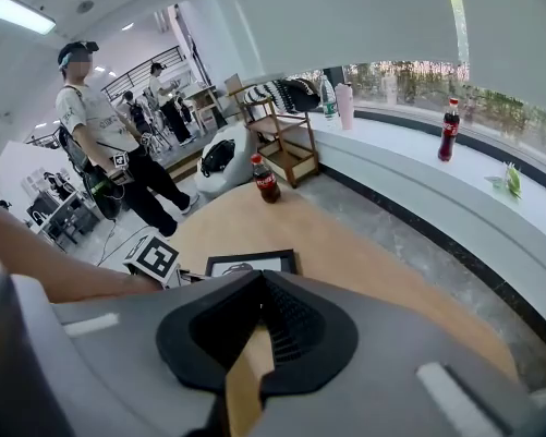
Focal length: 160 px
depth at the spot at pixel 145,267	21.1 cm
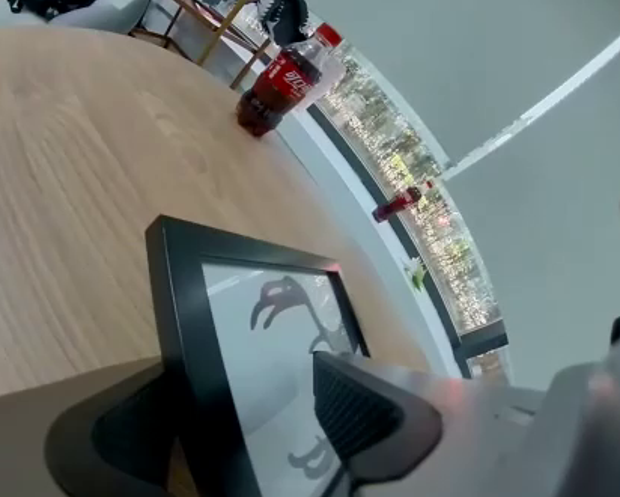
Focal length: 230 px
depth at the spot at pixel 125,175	11.0 cm
